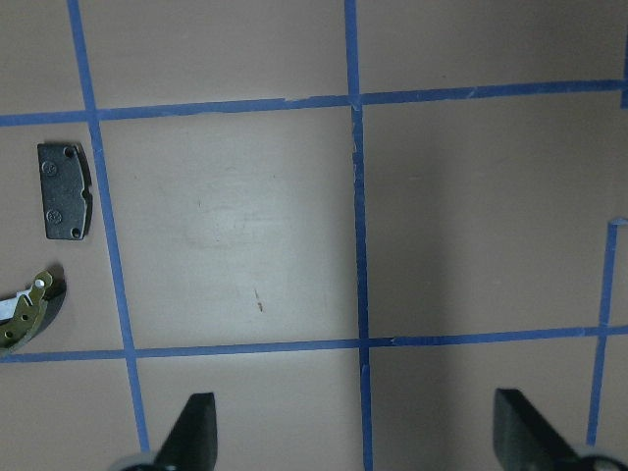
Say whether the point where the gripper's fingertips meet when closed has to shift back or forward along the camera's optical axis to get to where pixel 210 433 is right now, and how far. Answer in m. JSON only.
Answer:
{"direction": "back", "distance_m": 0.022}

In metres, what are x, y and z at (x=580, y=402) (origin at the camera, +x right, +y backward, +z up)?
(0.279, -0.480, -0.175)

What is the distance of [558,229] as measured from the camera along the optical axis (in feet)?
1.429

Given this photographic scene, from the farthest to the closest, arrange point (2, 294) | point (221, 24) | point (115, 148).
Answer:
point (2, 294), point (115, 148), point (221, 24)

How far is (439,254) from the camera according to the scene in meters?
0.443

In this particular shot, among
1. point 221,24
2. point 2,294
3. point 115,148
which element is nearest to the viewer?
point 221,24

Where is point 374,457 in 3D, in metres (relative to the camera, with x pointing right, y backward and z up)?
(0.063, -0.498, -0.242)

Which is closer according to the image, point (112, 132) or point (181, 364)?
point (112, 132)

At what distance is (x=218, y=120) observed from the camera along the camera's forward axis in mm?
415

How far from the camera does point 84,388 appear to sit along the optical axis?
1.581 ft

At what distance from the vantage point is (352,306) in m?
0.457

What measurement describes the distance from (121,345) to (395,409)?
29.5cm

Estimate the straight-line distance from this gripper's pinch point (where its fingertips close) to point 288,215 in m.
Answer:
0.289

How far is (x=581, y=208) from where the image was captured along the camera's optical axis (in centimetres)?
43.1

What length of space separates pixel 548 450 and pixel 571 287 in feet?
1.285

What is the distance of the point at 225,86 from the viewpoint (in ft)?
1.340

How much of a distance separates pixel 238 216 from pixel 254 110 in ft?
0.327

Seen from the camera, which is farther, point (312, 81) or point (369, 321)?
point (369, 321)

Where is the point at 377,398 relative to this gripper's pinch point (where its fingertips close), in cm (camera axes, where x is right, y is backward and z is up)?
(5.2, -32.1, -11.3)

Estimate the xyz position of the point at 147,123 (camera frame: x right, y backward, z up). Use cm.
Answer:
(-15.5, -41.6, 10.5)

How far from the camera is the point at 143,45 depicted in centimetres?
40.1

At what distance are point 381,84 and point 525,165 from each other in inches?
6.03

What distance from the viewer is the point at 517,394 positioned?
13.7cm

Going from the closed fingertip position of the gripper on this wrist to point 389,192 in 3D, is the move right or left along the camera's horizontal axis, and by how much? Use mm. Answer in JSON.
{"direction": "right", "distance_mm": 56}

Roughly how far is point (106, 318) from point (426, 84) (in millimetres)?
385

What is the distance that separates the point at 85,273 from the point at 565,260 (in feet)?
1.547

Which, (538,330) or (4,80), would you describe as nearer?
(4,80)
